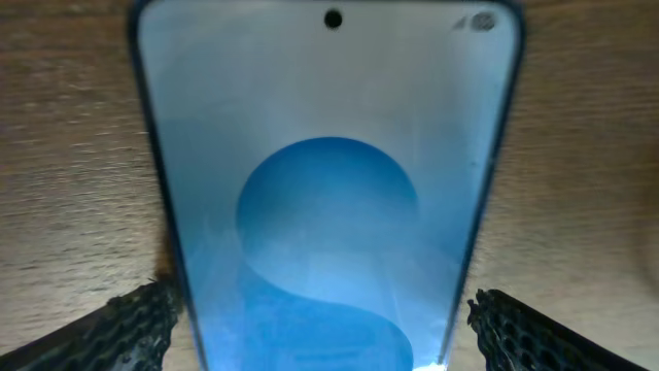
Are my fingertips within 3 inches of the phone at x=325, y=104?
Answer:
Yes.
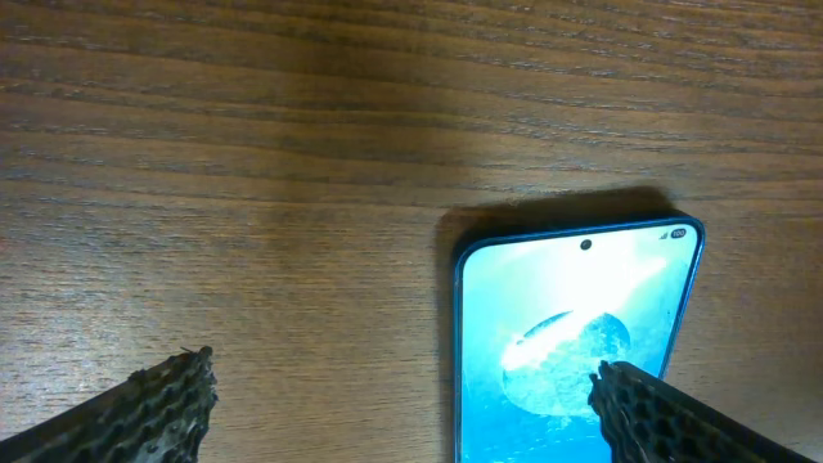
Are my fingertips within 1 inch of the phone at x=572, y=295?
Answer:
No.
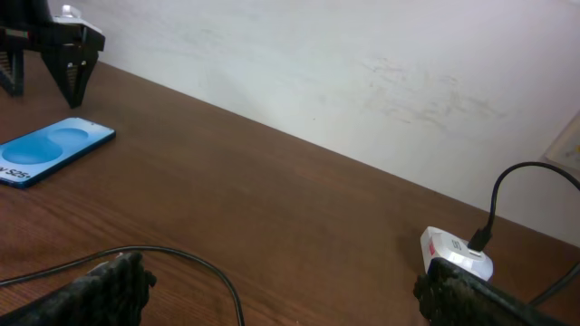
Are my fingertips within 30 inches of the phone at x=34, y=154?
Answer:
Yes.
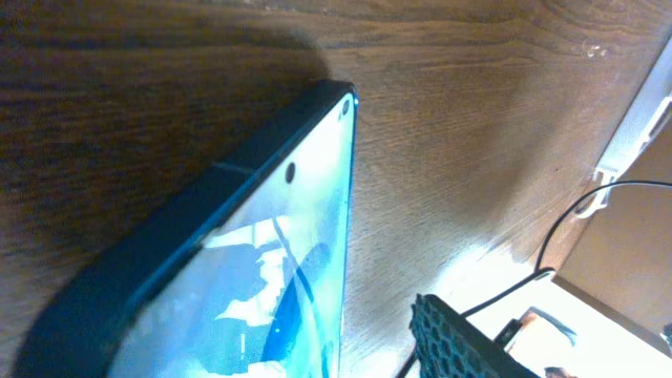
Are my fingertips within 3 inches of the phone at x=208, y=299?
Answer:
Yes.
